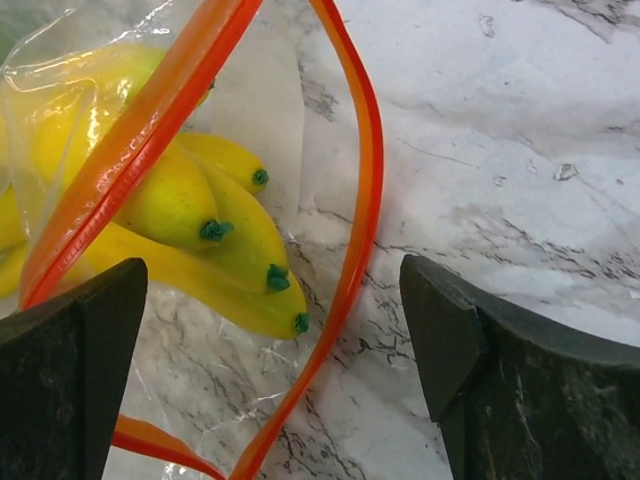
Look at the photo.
how far is the bag @ 57,127 off the gripper centerline, left or right? Give it in centimetres. Round it. Don't use digits.
=> Left by seven centimetres.
How far should I advance the hand so its fingertips are level with the bag @ 57,127? Give it in centimetres. Round it. Don't use digits.
=> Four centimetres.
